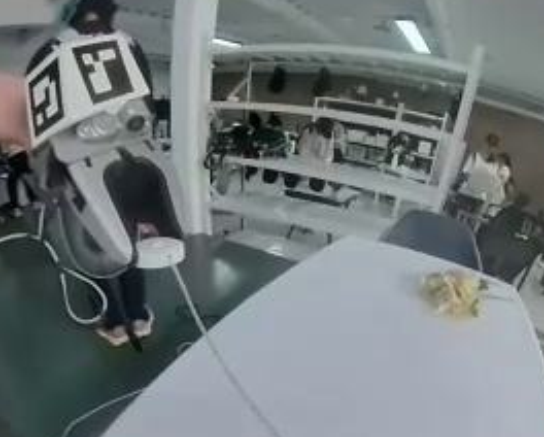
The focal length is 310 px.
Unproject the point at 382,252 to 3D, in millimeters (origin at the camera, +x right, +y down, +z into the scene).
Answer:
(367, 101, 1011)

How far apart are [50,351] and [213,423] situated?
180.9cm

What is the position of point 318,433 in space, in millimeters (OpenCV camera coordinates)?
(55, 293, 354)

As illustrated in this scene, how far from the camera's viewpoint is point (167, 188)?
32.8 centimetres

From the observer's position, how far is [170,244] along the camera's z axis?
1.015 feet

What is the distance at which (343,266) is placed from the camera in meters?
0.885

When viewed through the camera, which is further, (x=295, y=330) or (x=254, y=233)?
(x=254, y=233)

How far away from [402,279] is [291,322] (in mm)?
401

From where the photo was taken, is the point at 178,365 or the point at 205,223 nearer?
the point at 178,365

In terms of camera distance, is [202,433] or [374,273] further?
[374,273]

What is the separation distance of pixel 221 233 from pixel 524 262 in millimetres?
3020

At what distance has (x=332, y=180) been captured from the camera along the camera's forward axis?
2.396 m

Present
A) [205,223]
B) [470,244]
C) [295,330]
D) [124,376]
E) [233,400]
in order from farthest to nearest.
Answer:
[205,223]
[124,376]
[470,244]
[295,330]
[233,400]

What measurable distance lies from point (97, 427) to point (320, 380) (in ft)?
4.193

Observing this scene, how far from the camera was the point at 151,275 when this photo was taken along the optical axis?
246.1 cm

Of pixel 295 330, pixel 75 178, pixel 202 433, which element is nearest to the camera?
pixel 75 178

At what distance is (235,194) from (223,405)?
9.926 ft

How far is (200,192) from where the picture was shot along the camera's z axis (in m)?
3.074

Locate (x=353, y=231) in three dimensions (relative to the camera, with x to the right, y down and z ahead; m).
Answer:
(0.659, 0.090, 2.542)

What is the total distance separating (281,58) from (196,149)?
1.092 m

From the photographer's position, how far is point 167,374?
47.3 cm

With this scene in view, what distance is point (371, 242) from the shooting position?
1.097 m

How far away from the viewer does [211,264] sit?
2.651m
